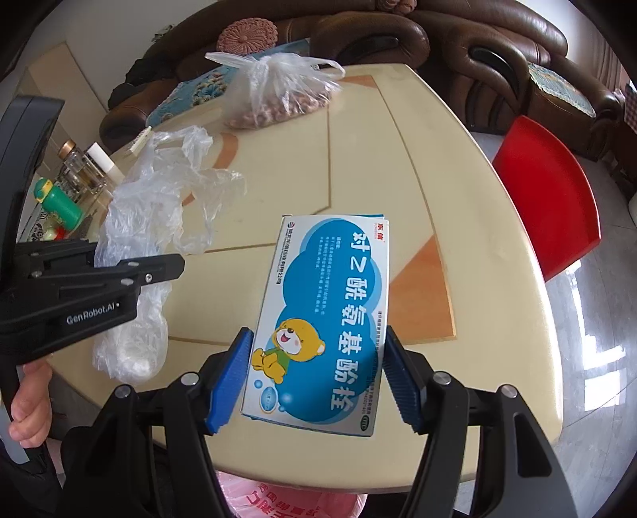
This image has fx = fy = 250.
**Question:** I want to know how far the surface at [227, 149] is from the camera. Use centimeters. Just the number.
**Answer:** 35.4

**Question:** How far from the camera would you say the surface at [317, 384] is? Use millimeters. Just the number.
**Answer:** 97

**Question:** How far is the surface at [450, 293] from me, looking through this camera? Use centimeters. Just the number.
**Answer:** 18.0

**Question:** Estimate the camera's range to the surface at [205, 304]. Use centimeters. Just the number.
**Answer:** 22.3

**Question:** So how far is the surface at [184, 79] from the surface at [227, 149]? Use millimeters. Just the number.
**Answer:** 1444

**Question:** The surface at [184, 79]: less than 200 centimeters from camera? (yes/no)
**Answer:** Yes

